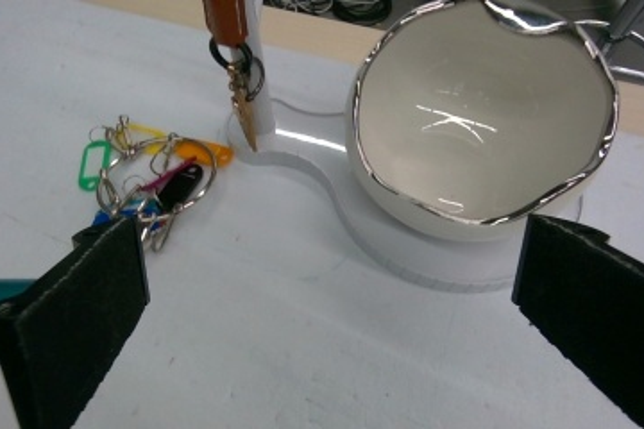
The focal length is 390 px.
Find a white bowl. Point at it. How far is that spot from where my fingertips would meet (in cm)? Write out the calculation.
Where the fingertips would meet: pixel (318, 236), depth ≈ 11.2 cm
White bowl: pixel (482, 115), depth ≈ 25.6 cm
Ahead = object depth - fingertip depth = 25.6 - 11.2 = 14.4 cm
Right of the fingertips ≈ 12.0 cm
Down from the fingertips ≈ -7.2 cm
Distance = sqrt(ahead^2 + right^2 + down^2) = sqrt(14.4^2 + 12.0^2 + (-7.2)^2) = 20.1 cm
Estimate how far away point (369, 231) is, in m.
0.26
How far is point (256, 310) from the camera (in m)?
0.25
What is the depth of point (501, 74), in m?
0.23
